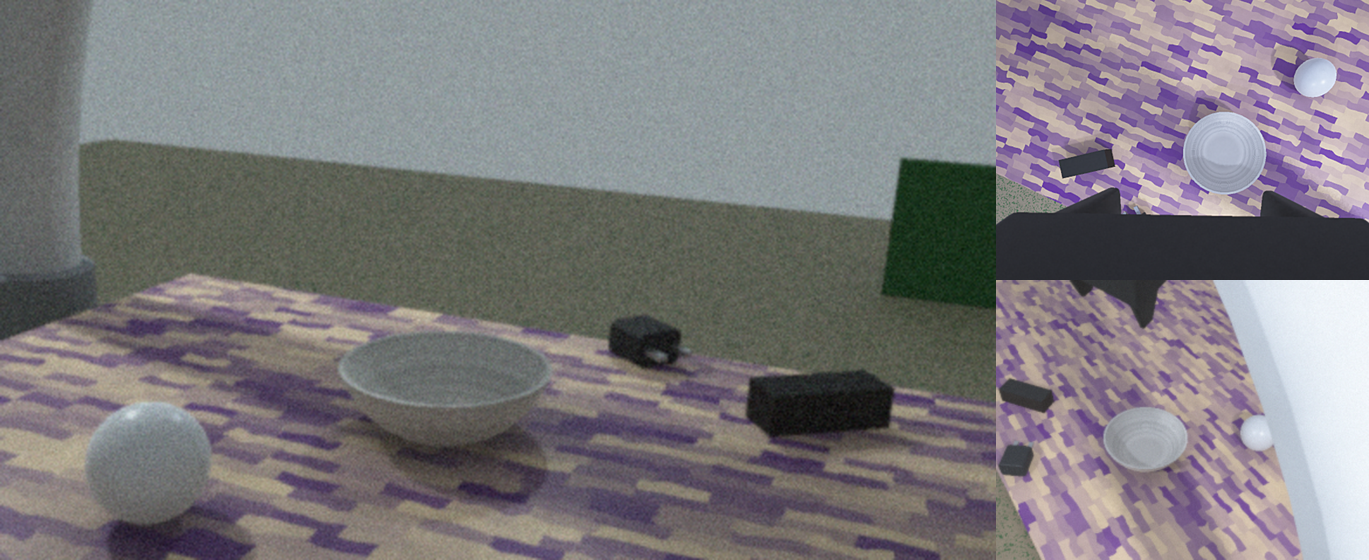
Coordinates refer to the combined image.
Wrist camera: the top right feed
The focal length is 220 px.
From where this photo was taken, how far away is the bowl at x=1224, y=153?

36.2 centimetres.

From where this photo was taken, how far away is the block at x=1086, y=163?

37.3 centimetres.

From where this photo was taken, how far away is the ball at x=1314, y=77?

29.8 centimetres.

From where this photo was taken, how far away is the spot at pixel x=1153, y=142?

38.4 centimetres.

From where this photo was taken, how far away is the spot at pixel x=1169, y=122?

38.1 centimetres.

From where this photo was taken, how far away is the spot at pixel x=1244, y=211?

35.9 centimetres.

